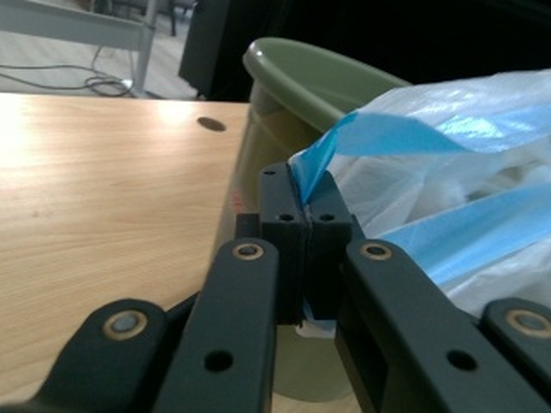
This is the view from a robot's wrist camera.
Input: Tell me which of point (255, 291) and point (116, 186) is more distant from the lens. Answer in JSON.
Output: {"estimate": "point (116, 186)"}
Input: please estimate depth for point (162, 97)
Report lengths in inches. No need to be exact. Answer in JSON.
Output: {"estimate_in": 88}
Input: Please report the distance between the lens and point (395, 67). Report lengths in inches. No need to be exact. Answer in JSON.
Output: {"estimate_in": 55}
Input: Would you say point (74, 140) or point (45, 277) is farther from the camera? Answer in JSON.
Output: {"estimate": "point (74, 140)"}
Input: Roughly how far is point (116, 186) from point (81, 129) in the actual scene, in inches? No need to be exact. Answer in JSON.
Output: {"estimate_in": 5}
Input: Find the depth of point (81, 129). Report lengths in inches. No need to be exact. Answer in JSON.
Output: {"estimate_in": 18}
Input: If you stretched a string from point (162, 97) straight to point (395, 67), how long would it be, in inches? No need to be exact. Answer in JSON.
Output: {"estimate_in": 56}
